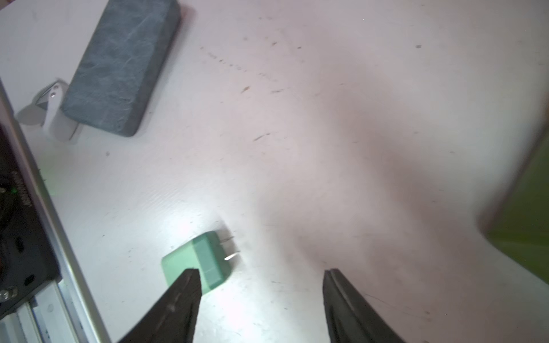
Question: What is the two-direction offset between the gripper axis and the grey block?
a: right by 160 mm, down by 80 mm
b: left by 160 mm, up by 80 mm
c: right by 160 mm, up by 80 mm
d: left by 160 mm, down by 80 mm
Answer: b

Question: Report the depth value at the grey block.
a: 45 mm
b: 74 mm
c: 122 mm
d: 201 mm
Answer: d

